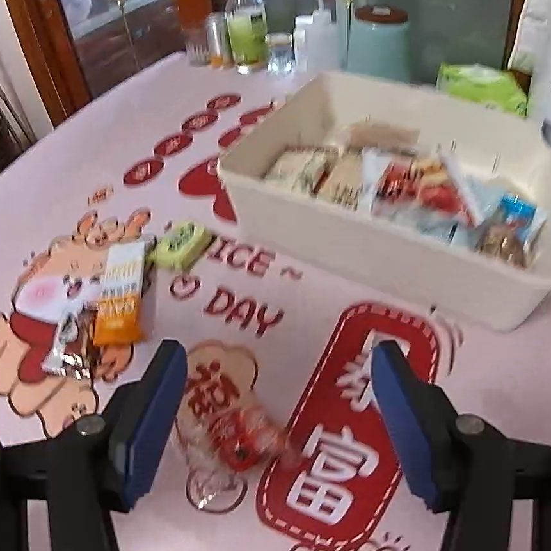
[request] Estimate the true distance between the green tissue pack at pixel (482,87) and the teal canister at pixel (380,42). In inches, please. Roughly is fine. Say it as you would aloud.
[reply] seven inches
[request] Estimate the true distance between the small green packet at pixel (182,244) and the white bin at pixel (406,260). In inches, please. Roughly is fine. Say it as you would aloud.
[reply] eight inches
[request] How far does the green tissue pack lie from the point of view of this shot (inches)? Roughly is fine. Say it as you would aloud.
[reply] nineteen inches
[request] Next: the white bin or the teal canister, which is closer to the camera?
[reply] the white bin
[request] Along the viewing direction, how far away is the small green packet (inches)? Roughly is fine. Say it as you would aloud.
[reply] fifteen inches
